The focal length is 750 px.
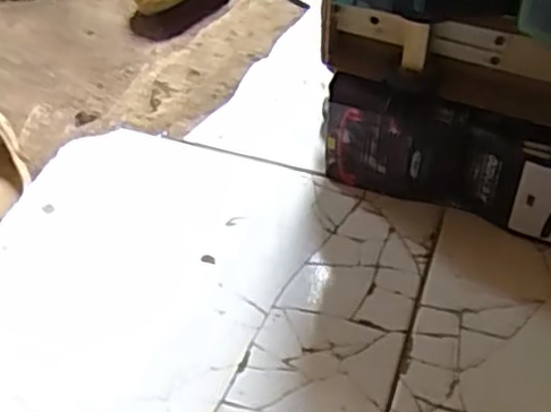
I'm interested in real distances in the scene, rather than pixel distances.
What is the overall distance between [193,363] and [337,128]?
0.245m

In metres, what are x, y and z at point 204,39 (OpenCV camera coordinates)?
(-0.088, -0.210, 0.944)

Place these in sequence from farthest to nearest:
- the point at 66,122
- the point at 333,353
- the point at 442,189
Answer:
1. the point at 66,122
2. the point at 442,189
3. the point at 333,353

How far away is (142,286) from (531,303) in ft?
1.136

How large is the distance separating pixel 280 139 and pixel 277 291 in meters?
0.190

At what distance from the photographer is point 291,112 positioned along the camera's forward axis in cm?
82.4

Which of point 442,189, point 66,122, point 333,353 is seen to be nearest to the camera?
point 333,353

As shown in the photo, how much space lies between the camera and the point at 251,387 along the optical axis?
2.032 feet

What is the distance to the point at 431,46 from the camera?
66.3cm

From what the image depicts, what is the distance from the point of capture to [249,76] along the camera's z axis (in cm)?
87.2

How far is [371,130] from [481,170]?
106mm

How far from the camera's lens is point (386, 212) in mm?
728

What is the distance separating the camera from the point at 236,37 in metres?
0.936

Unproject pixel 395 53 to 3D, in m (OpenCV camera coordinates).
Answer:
(0.110, -0.140, 0.678)

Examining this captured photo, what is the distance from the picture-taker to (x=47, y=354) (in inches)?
25.98

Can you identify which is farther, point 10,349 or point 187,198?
point 187,198

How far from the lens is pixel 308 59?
34.03 inches

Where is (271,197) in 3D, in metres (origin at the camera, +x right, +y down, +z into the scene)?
(-0.003, -0.009, 0.743)

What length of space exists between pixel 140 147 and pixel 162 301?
19.4 cm

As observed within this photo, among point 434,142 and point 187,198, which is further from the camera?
point 187,198

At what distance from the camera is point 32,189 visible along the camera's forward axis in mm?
769

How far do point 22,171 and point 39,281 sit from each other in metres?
0.174

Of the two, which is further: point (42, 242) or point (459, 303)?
point (42, 242)
